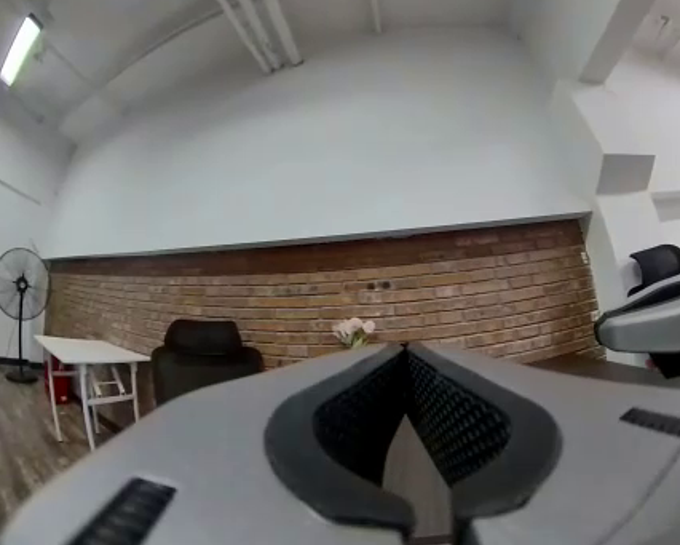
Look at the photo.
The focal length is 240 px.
[INFO] measured depth of the spot at (494, 175): 36 inches.
[INFO] depth at the spot at (602, 72): 19 inches.
[INFO] 3D dist the spot at (602, 72) to the spot at (428, 133): 44 inches.
[INFO] the spot at (428, 133) rearward offset from the spot at (546, 186): 9 inches.
[INFO] camera-to-spot at (324, 149) distance: 47 inches.
[INFO] farther target (the spot at (273, 189), the spot at (219, 50)): The spot at (219, 50).
[INFO] point-to-point distance the spot at (219, 50)–the spot at (273, 189): 63 inches.
